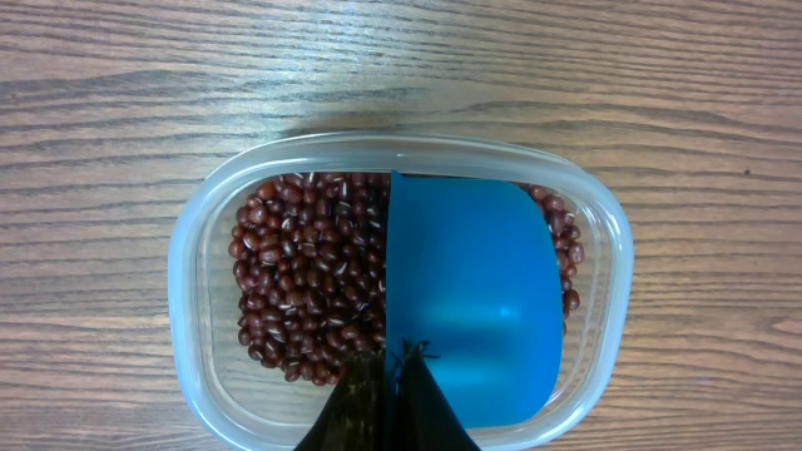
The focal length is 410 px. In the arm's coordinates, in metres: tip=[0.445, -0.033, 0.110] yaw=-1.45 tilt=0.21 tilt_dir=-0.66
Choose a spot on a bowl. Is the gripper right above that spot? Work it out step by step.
Bowl: at (252, 388)
Spot straight below the gripper: (373, 268)
Error right in the picture ~ -0.063 m
Error up in the picture ~ -0.090 m
Picture right, in the arm's axes = (cos(yaw), sin(yaw)) = (cos(-1.45), sin(-1.45)) = (0.121, -0.993)
Picture up, in the arm's axes = (-sin(yaw), cos(yaw)) = (0.993, 0.121)
Move = error right * picture right + error up * picture up = -0.063 * (0.121, -0.993) + (-0.090) * (0.993, 0.121) = (-0.097, 0.052) m
Target = tip + move = (0.445, -0.033) + (-0.097, 0.052) = (0.348, 0.019) m
Length of the move = sqrt((-0.097)**2 + 0.052**2) = 0.110 m
Lined up (within 0.02 m)? 0.110 >= 0.02, so no
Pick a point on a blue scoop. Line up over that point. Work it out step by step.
Blue scoop: at (474, 301)
Spot straight below the gripper: (373, 268)
Error right in the picture ~ 0.027 m
Error up in the picture ~ 0.004 m
Picture right, in the arm's axes = (cos(yaw), sin(yaw)) = (cos(-1.45), sin(-1.45)) = (0.121, -0.993)
Picture up, in the arm's axes = (-sin(yaw), cos(yaw)) = (0.993, 0.121)
Move = error right * picture right + error up * picture up = 0.027 * (0.121, -0.993) + 0.004 * (0.993, 0.121) = (0.007, -0.026) m
Target = tip + move = (0.445, -0.033) + (0.007, -0.026) = (0.452, -0.059) m
Length of the move = sqrt(0.007**2 + (-0.026)**2) = 0.027 m
Already lined up (within 0.02 m)? 0.027 >= 0.02, so no
